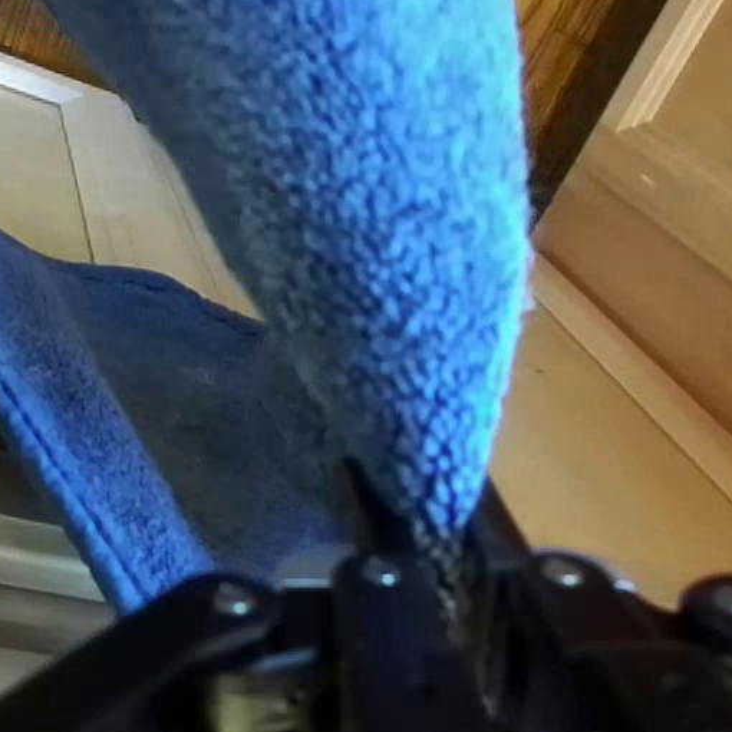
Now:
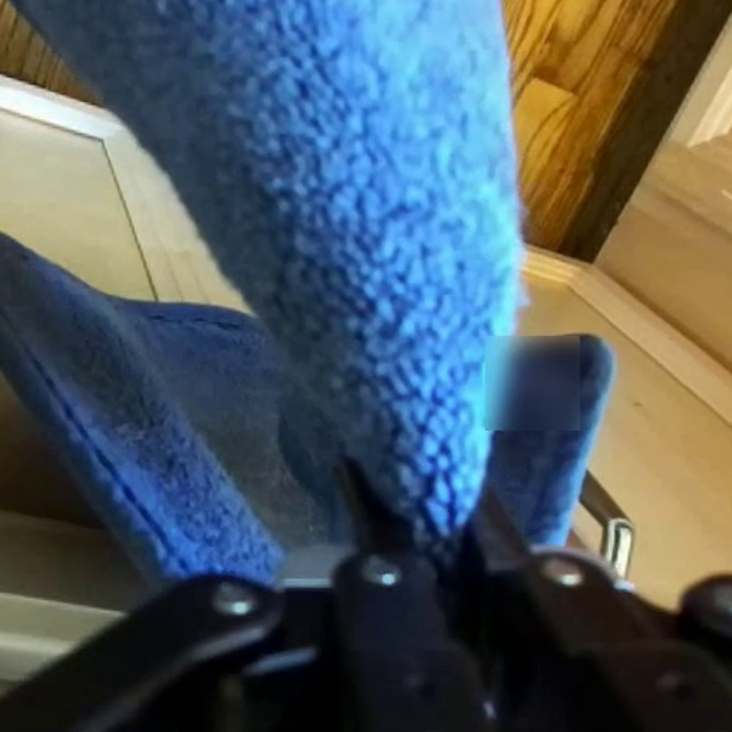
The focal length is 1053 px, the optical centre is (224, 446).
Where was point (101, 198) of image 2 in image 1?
[51, 162]
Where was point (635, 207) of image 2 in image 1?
[567, 187]
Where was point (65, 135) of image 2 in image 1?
[23, 100]
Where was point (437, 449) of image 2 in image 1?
moved
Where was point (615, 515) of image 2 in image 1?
hidden
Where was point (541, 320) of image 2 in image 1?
hidden
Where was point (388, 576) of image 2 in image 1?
on the gripper
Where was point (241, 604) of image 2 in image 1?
on the gripper
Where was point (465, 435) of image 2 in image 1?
moved
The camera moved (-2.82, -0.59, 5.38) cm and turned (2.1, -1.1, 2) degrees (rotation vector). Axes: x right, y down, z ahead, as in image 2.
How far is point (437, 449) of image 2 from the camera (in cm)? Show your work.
Match in image 1: it moved, so can't triangulate
Depth ≈ 14.4 cm
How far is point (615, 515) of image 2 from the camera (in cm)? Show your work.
Match in image 1: hidden, so can't triangulate
Depth ≈ 37.3 cm
